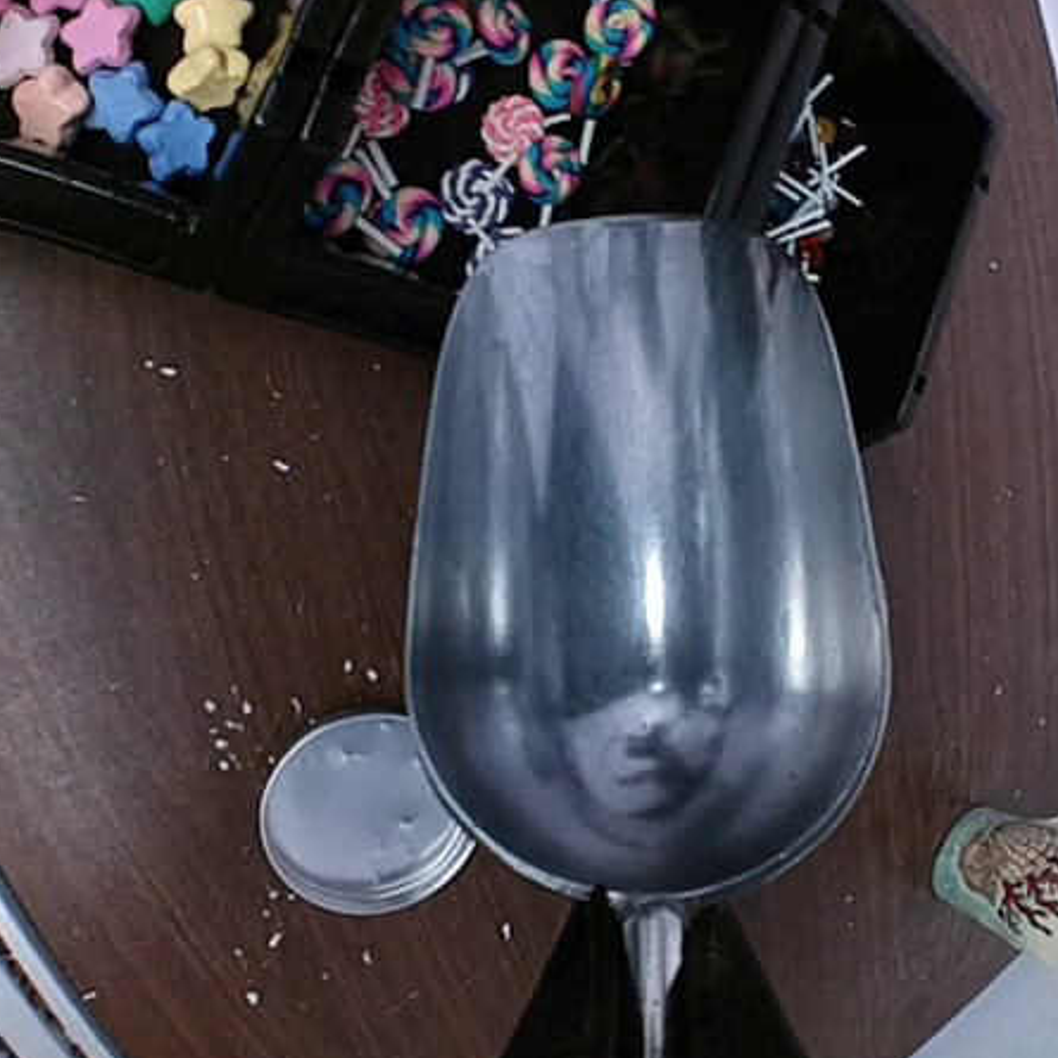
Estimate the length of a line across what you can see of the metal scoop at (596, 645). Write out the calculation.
Actual span: about 6.0 cm
Edge pixels: (410, 645), (885, 645)
Span in pixels = 885 - 410 = 475 px
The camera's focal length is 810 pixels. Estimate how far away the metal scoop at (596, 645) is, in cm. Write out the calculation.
Distance from the camera = focal length * actual span / span in pixels = 810 * 6.0 / 475 = 10.2 cm
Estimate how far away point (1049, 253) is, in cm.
48.7
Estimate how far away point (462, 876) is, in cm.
30.9
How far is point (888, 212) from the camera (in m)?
0.315
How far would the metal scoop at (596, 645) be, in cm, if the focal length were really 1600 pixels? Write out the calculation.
Distance from the camera = focal length * actual span / span in pixels = 1600 * 6.0 / 475 = 20.2 cm
